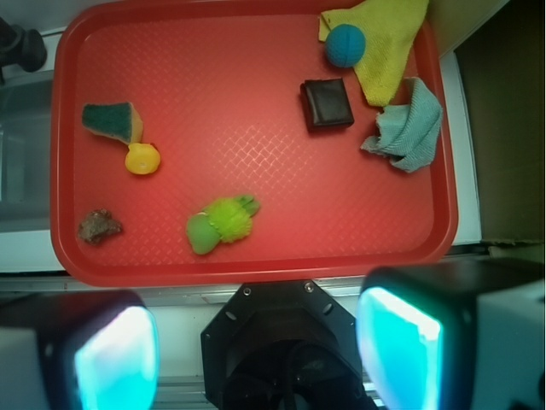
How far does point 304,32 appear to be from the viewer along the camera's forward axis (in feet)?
0.942

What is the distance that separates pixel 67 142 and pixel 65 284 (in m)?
0.145

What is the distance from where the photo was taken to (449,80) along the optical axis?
11.28 inches

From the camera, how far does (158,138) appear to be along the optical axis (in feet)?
0.917

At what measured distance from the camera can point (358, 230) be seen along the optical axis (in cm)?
27.6

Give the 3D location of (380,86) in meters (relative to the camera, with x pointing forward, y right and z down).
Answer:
(0.273, 0.121, -0.122)

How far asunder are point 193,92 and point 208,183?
3.72 inches

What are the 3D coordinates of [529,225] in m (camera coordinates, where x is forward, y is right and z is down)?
(0.226, 0.239, 0.015)

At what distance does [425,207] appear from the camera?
27.8 cm

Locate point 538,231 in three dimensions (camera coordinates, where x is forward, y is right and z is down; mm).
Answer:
(216, 239, 19)

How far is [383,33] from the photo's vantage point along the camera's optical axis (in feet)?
0.884

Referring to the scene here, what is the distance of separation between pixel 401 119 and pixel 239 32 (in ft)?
0.612

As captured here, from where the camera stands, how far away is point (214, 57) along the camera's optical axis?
0.285 meters

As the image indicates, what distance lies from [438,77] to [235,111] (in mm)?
208

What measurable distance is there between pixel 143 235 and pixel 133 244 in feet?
0.045

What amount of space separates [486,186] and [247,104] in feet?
0.843

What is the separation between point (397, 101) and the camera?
279 mm

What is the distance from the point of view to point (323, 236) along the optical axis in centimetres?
27.5
